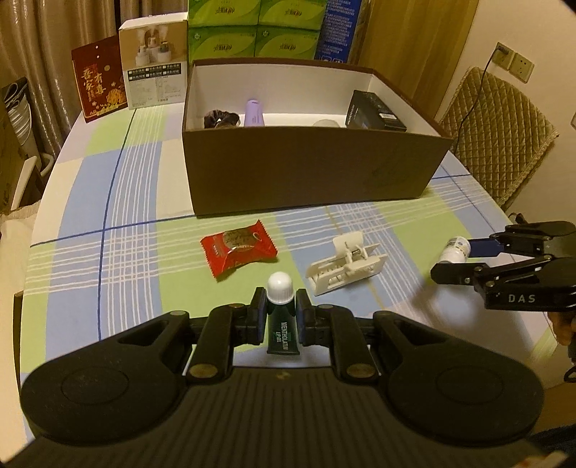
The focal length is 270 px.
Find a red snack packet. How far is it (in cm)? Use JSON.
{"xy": [229, 249], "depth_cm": 25.9}
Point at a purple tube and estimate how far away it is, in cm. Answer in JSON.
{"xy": [252, 119], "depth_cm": 41.8}
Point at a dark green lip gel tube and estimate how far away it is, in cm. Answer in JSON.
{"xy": [283, 337], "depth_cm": 12.5}
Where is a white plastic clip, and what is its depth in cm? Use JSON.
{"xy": [352, 264], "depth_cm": 24.4}
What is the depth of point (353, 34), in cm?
44.4
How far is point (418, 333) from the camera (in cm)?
7.8
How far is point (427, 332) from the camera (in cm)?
7.5
